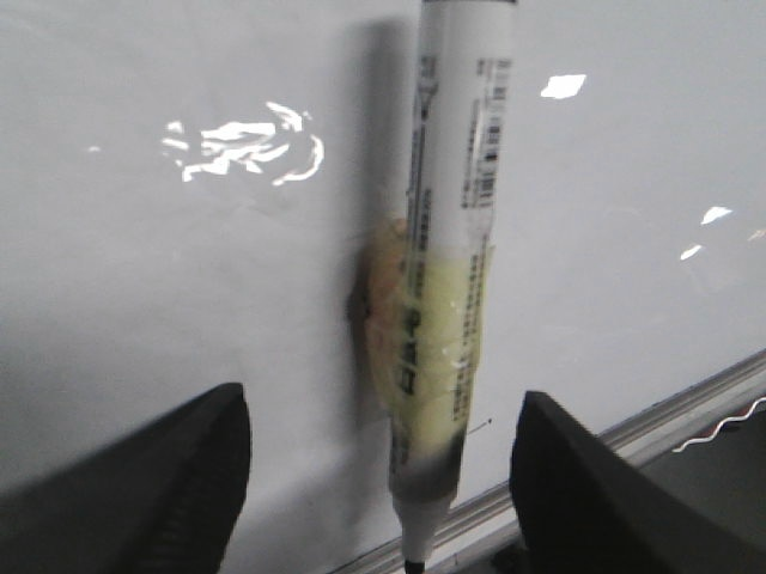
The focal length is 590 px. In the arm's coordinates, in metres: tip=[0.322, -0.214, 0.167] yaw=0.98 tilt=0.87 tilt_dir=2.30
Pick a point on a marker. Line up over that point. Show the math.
Marker: at (432, 319)
Where the gripper would land: (381, 430)
Offset right in the picture ≈ 0.001 m
Offset up in the picture ≈ 0.015 m
Picture right, in the arm's axes = (cos(yaw), sin(yaw)) = (cos(0.98), sin(0.98)) = (0.557, 0.830)
Picture up, in the arm's axes = (-sin(yaw), cos(yaw)) = (-0.830, 0.557)
Move = offset right · picture right + offset up · picture up = 0.001 · (0.557, 0.830) + 0.015 · (-0.830, 0.557) = (-0.012, 0.009) m
New position = tip + move = (0.322, -0.214) + (-0.012, 0.009) = (0.310, -0.205) m
Distance to move = √((-0.012)² + 0.009²) = 0.015 m
Lined up before the move (within 0.02 m)? 0.015 < 0.02, so yes
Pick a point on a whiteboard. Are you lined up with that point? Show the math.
Whiteboard: at (182, 244)
Where the gripper would land: (381, 430)
Offset right in the picture ≈ -0.043 m
Offset up in the picture ≈ 0.028 m
Picture right, in the arm's axes = (cos(yaw), sin(yaw)) = (cos(0.98), sin(0.98)) = (0.557, 0.830)
Picture up, in the arm's axes = (-sin(yaw), cos(yaw)) = (-0.830, 0.557)
Move = offset right · picture right + offset up · picture up = -0.043 · (0.557, 0.830) + 0.028 · (-0.830, 0.557) = (-0.047, -0.020) m
New position = tip + move = (0.322, -0.214) + (-0.047, -0.020) = (0.275, -0.234) m
Distance to move = √((-0.047)² + (-0.020)²) = 0.051 m
Lined up (within 0.02 m)? 0.051 ≥ 0.02, so no
